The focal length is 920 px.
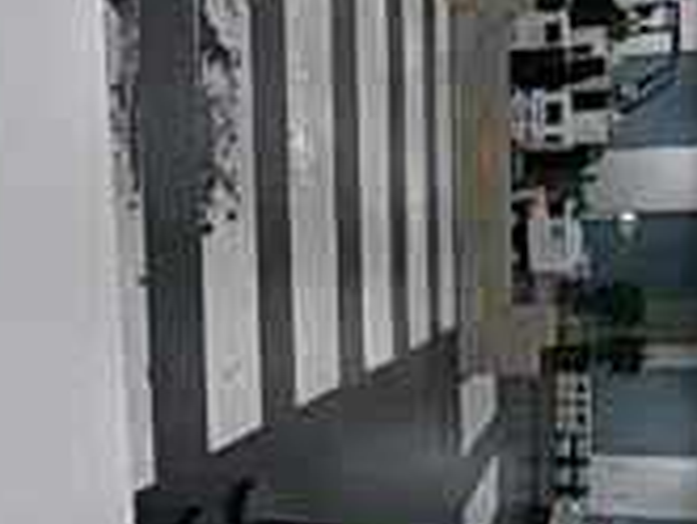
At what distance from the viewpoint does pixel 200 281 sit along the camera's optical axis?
253.6 cm

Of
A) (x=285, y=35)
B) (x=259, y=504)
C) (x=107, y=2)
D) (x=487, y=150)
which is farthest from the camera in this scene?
(x=487, y=150)

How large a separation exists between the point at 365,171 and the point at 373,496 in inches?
59.57

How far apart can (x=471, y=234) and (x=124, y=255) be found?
5.063m

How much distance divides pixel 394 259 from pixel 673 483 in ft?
33.594

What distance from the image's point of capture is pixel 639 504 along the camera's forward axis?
532.47 inches

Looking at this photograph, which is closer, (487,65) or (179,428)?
(179,428)

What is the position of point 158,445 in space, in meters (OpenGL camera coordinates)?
(-0.482, -0.464, -2.272)

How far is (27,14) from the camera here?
1.891 ft

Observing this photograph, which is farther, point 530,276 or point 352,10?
point 530,276

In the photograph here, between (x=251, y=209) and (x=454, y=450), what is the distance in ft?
12.845

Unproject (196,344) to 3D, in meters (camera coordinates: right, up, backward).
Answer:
(-0.422, -0.228, -2.505)

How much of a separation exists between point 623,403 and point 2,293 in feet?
45.929

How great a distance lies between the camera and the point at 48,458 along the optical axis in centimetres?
57.9

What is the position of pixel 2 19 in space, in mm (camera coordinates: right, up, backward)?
(-209, 146, -551)

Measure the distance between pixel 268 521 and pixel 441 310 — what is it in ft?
11.006

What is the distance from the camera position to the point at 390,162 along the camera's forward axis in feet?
15.367

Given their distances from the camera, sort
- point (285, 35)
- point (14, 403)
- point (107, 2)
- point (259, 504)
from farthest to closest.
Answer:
point (285, 35) → point (259, 504) → point (107, 2) → point (14, 403)

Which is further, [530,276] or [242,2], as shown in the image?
[530,276]

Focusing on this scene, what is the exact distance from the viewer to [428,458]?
5.501 metres

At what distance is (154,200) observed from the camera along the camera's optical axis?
90.31 inches

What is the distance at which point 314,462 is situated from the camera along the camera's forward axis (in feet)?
11.315

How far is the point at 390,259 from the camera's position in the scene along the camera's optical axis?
15.253ft
